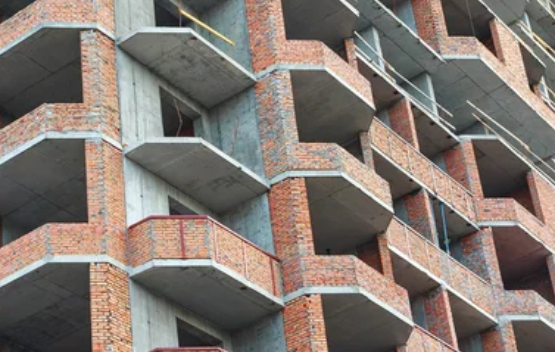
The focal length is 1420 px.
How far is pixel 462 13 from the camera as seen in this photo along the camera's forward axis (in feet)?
197

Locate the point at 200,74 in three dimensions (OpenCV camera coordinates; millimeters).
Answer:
(-2311, -3067, 42966)

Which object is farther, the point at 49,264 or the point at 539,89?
the point at 539,89

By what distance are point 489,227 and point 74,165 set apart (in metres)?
19.1

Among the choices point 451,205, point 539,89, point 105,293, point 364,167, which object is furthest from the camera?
point 539,89

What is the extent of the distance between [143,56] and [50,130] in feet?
14.1

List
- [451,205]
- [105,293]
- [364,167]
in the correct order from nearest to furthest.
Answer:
1. [105,293]
2. [364,167]
3. [451,205]

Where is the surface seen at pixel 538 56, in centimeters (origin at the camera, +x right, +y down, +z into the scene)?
(1172, -536, 6450)

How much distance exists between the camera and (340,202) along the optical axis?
43.4m

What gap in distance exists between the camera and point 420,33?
56734mm

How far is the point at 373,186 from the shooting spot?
4395cm

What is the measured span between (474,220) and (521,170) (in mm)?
5263

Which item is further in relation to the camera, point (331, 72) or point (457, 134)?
point (457, 134)

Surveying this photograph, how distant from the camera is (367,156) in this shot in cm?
4671

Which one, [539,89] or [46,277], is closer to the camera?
[46,277]

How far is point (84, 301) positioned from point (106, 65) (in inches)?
274

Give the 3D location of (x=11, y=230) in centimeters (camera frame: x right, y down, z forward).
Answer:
(-785, 160, 4171)

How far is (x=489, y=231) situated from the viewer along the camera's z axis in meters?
53.1

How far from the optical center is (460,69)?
5629cm

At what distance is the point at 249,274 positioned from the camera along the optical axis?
38.8 m

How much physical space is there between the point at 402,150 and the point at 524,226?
6.87m

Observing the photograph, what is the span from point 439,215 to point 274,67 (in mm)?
11086

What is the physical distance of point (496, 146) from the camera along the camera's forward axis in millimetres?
55755
